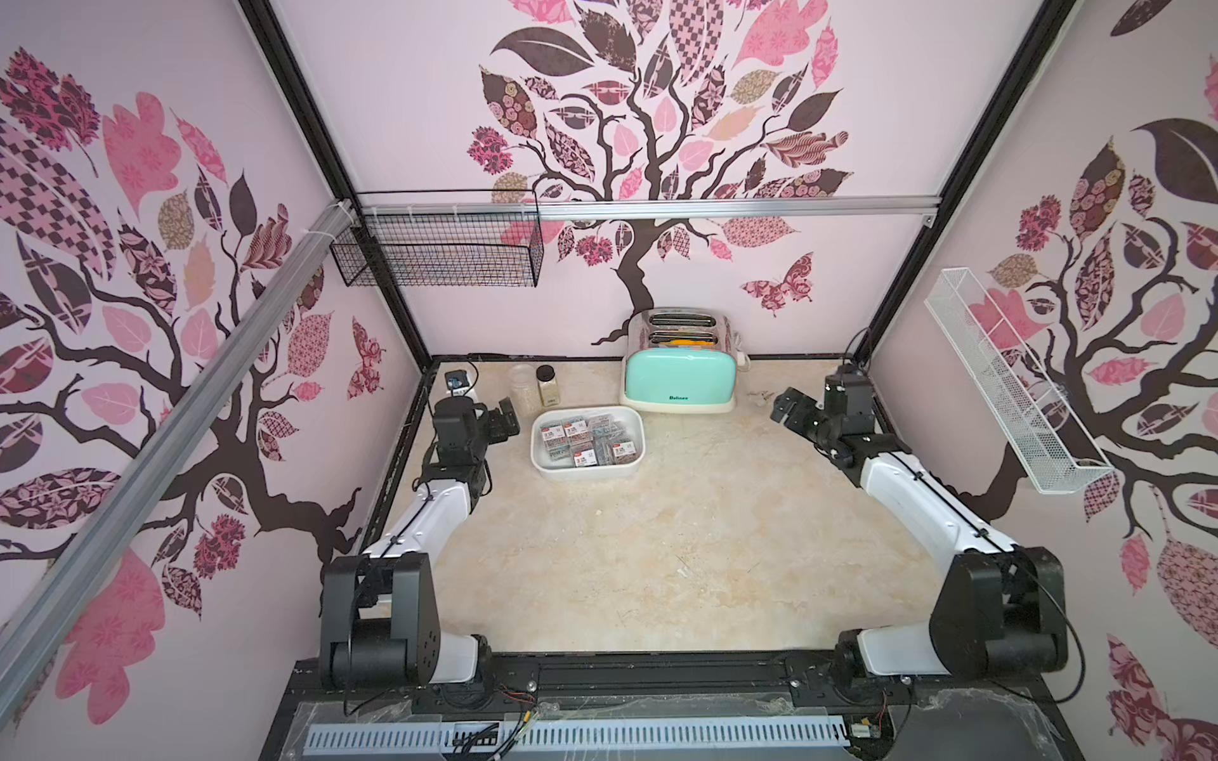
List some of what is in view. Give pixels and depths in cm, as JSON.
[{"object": "white plastic storage box", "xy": [583, 442], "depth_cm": 101.4}, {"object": "black-lidded spice jar", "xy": [549, 396], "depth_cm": 109.8}, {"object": "mint green toaster", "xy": [681, 359], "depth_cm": 99.5}]
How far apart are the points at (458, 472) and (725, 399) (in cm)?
65.0
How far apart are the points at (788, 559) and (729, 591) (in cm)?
13.9
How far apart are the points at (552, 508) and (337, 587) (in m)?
0.544
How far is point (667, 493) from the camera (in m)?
0.976
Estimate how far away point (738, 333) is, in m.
1.187
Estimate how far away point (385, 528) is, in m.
0.937
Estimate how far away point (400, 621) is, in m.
0.430
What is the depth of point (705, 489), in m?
0.985
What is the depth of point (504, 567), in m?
0.884
